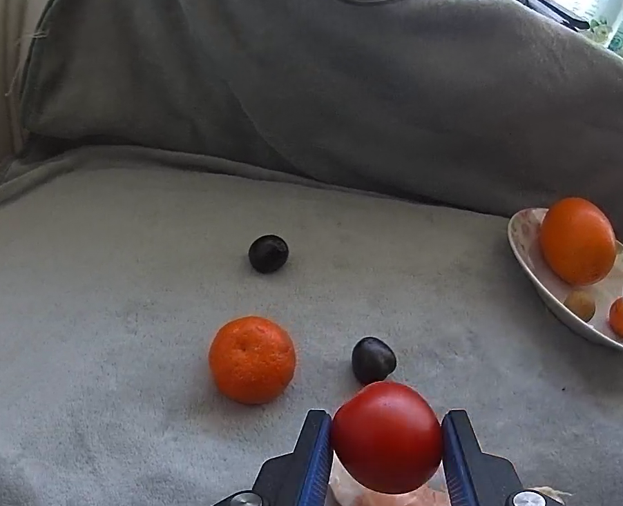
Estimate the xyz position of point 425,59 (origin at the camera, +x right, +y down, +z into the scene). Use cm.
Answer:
(7.7, -14.4, 28.0)

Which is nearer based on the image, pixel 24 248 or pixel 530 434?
pixel 530 434

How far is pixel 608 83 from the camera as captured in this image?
0.29 metres

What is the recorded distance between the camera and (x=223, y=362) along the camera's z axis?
0.18 metres

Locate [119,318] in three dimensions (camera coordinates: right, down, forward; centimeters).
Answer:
(-10.7, 3.2, 21.6)

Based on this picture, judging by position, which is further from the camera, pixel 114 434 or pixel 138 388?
pixel 138 388

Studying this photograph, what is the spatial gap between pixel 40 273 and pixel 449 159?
0.32 m

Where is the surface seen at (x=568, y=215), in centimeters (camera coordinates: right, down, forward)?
(20.0, -3.6, 29.3)

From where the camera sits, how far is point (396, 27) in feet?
0.86

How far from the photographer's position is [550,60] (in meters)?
0.28

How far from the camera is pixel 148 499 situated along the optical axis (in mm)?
142

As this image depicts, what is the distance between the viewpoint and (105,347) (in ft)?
0.66

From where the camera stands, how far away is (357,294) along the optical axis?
0.860 feet

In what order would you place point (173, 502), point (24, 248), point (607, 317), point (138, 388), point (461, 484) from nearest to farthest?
point (461, 484)
point (173, 502)
point (138, 388)
point (24, 248)
point (607, 317)

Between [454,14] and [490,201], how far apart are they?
18.6 cm

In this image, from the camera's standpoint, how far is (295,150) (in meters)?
0.34

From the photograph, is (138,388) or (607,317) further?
(607,317)

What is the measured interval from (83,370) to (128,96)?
221mm

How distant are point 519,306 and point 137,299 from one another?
257 mm

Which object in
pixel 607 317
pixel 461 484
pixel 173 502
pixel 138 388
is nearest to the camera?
pixel 461 484

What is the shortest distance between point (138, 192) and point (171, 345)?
0.501ft

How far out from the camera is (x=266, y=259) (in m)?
0.26

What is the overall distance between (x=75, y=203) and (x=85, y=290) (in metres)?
0.10
